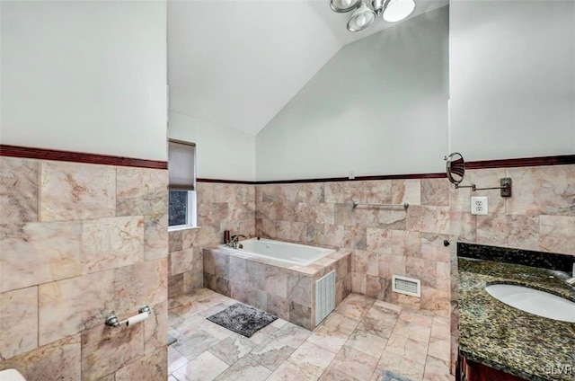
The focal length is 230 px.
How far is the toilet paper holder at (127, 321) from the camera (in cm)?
118.3
